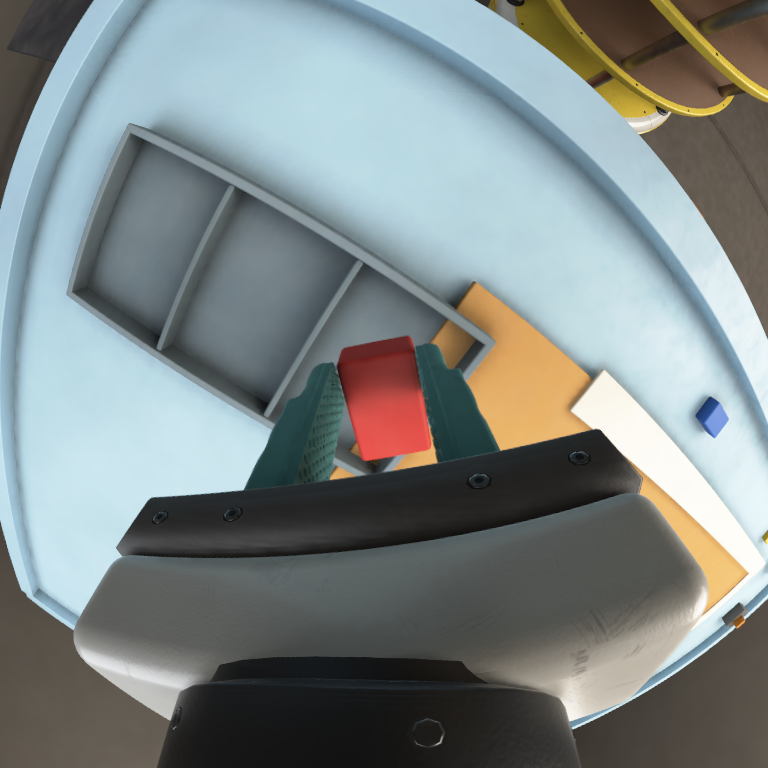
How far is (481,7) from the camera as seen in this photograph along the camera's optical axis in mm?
186

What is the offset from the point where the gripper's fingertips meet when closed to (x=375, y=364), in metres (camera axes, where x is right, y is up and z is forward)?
(-0.002, 0.005, -0.004)

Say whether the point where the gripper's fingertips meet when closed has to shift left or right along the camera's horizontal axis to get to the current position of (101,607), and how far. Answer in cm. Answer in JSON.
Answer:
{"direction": "left", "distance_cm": 5.0}

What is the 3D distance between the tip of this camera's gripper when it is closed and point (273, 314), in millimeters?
172

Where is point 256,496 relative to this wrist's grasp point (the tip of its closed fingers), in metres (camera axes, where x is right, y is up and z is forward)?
(-0.025, -0.028, -0.110)

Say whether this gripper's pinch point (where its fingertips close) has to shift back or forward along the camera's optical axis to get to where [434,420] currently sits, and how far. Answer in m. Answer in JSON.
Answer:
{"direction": "back", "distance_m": 0.073}

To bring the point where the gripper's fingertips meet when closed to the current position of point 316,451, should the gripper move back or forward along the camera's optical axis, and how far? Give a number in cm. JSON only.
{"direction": "back", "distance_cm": 6.1}

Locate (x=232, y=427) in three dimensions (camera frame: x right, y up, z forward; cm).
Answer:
(-16.0, -4.6, 37.4)

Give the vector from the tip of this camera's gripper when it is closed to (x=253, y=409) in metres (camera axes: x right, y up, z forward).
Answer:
(-0.117, -0.027, 0.143)

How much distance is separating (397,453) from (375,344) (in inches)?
2.38

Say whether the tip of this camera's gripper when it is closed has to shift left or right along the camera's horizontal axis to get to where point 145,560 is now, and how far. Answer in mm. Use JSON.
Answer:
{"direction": "left", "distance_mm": 46}

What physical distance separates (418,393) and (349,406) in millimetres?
36

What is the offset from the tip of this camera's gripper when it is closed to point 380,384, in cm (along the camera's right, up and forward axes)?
(0.1, -0.4, 0.1)

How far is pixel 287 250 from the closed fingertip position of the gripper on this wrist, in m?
0.17

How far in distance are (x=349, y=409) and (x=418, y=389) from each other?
0.04m

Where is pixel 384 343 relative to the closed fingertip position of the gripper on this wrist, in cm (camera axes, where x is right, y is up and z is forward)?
(0.3, 1.7, 1.1)

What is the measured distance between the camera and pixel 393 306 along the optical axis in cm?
31.6

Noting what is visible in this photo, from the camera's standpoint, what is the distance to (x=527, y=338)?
0.32 meters

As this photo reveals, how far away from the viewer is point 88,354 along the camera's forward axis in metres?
0.34

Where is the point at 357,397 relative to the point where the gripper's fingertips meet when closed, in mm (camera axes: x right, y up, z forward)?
(-11, -11, 4)
